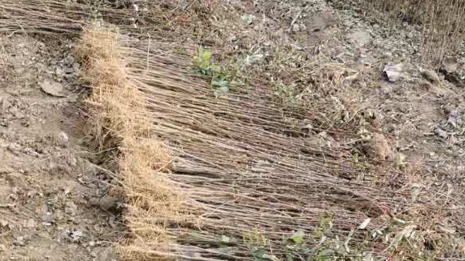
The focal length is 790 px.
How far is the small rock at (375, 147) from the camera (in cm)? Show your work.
Endpoints: (361, 147), (393, 147)
True size ≈ 14.8 cm
Size in the image = 393 − 361 = 32 px
Distance = focal length × true size ÷ size in the image = 790 × 14.8 ÷ 32 = 365.4 cm
